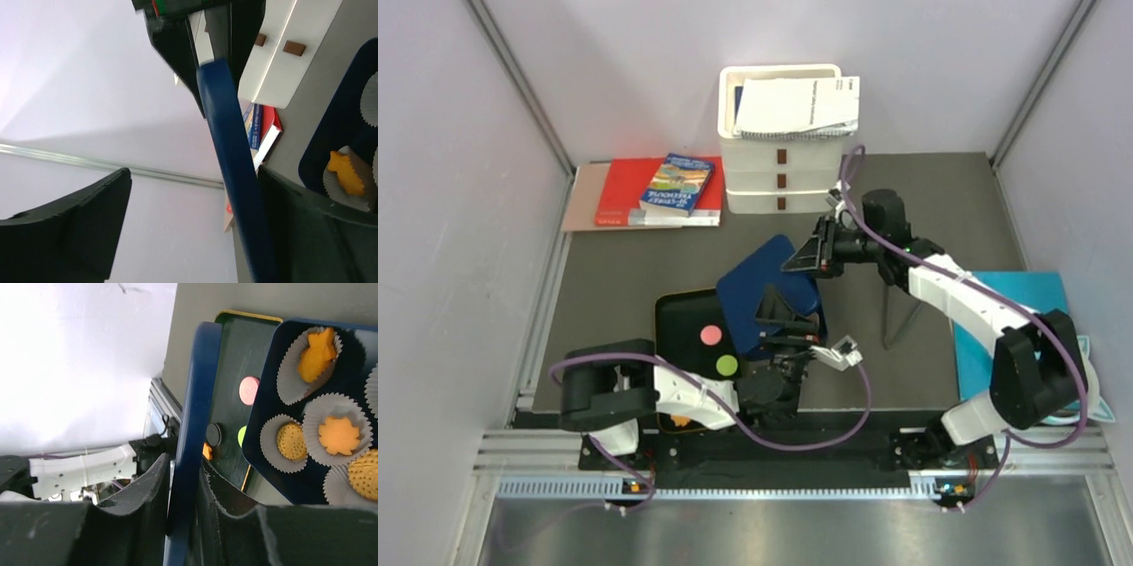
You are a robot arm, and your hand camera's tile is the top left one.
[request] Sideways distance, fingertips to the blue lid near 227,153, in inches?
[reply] Roughly 0.5 in right.
